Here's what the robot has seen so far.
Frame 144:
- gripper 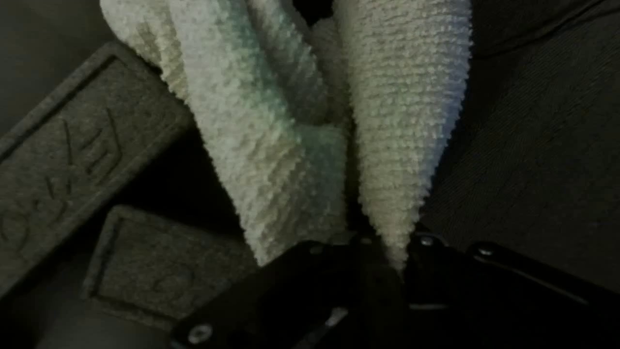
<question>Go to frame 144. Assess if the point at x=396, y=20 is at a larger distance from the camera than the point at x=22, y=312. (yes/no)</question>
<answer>no</answer>
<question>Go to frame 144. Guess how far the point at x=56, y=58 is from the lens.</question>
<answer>172 millimeters</answer>
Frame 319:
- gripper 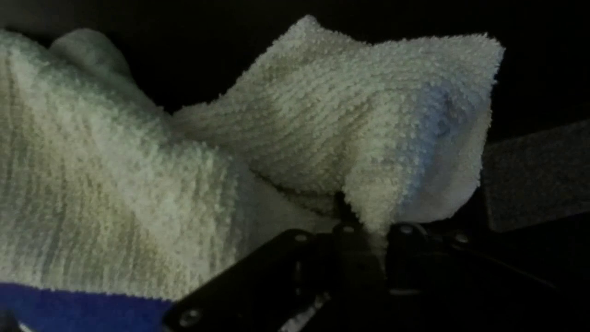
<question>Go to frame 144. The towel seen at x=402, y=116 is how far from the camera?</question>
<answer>137 millimeters</answer>
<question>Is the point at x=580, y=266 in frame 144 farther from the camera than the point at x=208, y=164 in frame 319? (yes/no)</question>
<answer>yes</answer>
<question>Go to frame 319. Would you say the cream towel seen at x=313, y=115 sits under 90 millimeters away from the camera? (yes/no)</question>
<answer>no</answer>
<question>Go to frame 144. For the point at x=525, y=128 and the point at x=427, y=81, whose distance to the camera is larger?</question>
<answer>the point at x=525, y=128</answer>
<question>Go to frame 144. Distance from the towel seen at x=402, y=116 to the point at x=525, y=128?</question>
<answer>100 millimeters</answer>
